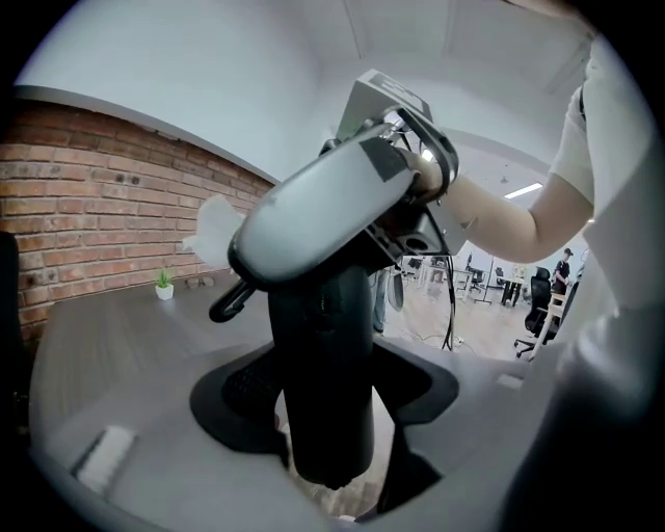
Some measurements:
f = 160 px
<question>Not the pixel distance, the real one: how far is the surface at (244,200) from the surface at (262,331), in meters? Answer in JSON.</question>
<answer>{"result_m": 0.927}</answer>
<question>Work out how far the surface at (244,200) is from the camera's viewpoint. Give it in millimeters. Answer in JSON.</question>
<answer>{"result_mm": 948}</answer>
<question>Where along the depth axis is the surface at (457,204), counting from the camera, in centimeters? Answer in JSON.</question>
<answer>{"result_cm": 9.8}</answer>
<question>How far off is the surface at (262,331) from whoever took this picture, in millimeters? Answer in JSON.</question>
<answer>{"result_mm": 379}</answer>
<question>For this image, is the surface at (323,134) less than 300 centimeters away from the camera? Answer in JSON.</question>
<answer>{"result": true}</answer>
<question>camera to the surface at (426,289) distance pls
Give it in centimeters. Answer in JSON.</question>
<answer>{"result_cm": 383.9}</answer>
